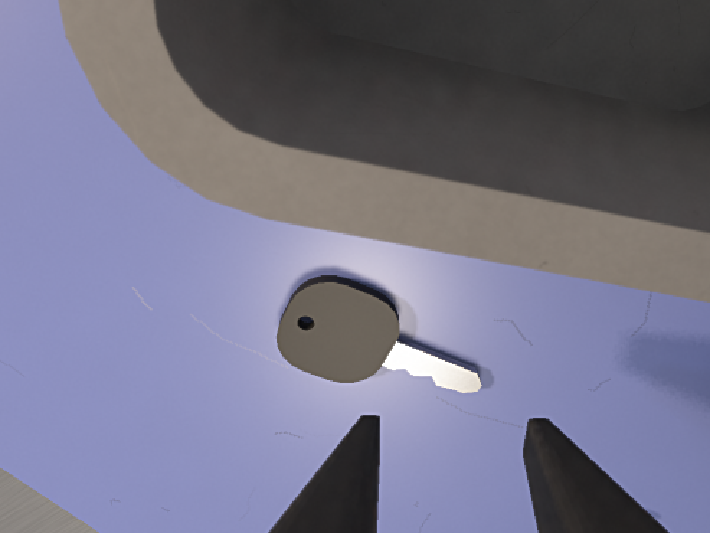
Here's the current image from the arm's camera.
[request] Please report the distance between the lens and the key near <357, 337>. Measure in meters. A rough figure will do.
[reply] 0.14
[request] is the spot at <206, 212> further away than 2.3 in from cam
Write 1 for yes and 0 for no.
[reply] 1
